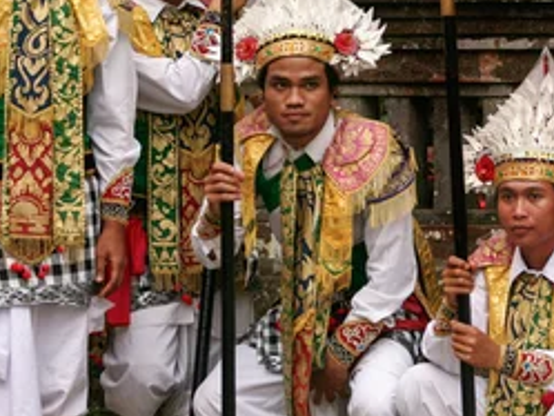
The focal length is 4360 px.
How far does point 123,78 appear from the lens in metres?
13.5

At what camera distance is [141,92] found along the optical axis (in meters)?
14.1

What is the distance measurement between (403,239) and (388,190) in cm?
19

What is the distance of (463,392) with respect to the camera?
1305 cm

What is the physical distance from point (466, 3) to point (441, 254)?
3.39 ft

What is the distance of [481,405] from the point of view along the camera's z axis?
13.6m

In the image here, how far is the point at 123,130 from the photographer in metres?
13.4

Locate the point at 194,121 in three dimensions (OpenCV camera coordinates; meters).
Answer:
(-0.27, -0.29, 14.46)

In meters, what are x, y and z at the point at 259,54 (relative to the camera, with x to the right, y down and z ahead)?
(-0.06, -0.48, 13.72)

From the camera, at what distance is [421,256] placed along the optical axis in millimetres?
14282

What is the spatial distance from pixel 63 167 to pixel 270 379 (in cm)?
126

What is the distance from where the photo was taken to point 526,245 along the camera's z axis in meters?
13.5

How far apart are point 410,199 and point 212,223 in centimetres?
63

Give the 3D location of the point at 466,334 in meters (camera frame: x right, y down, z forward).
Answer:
(0.57, 0.38, 13.03)

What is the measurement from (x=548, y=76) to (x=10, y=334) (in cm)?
194

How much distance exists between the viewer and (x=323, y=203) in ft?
44.7

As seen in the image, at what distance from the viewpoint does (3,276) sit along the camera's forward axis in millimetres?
12901
